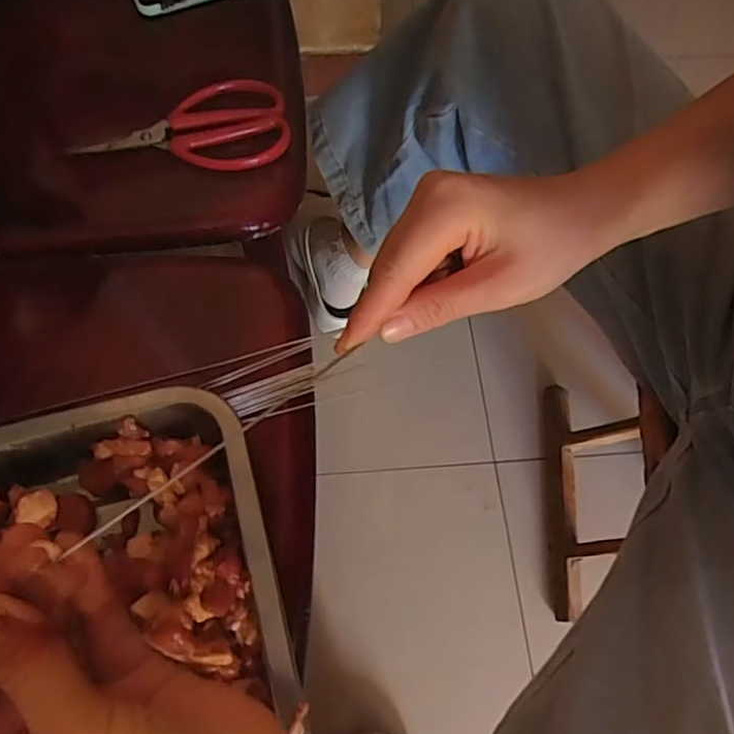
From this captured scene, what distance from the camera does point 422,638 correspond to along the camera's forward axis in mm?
733

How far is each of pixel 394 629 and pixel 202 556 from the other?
493 mm

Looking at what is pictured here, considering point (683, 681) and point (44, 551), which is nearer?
point (44, 551)

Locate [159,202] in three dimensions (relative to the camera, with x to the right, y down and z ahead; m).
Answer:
(-0.169, -0.134, 0.481)

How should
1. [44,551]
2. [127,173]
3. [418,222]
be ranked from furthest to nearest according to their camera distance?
[127,173]
[418,222]
[44,551]

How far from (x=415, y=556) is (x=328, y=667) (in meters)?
0.175

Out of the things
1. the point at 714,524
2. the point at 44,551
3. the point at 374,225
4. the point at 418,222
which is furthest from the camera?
the point at 374,225

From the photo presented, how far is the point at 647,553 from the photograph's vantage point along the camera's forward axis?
1.295ft

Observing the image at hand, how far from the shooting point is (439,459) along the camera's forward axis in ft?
2.745

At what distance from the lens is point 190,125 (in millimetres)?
491

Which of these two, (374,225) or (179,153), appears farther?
(374,225)

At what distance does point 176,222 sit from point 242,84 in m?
0.135

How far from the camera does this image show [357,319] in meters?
0.271

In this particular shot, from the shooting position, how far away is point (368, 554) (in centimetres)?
78.3

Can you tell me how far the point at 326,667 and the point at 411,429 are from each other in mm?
323

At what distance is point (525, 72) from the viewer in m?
0.515

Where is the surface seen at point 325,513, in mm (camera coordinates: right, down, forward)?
(-56, 197, 794)

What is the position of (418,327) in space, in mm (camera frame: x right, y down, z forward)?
(24, -19, 281)

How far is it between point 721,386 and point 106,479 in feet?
1.379

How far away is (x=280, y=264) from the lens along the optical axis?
1.920 feet

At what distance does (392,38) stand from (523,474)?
22.44 inches

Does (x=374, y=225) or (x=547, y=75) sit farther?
(x=374, y=225)

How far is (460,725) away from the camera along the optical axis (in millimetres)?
671
